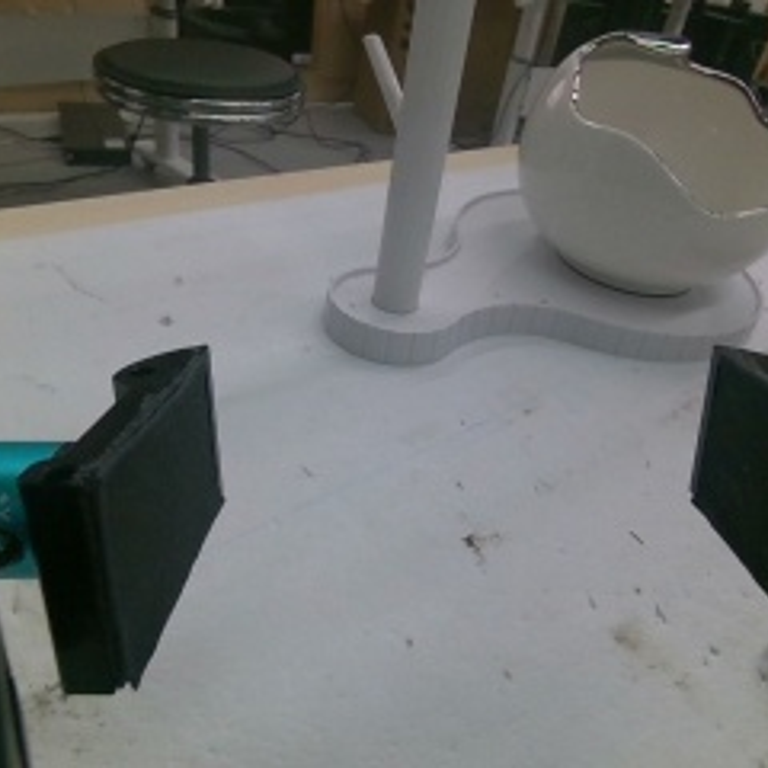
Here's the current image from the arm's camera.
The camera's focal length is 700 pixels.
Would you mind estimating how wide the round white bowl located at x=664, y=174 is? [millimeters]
122 millimeters
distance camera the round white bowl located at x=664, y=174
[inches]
11.2 inches
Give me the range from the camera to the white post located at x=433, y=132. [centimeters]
25.3 centimeters
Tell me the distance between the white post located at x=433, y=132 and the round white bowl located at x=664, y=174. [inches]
4.0 inches
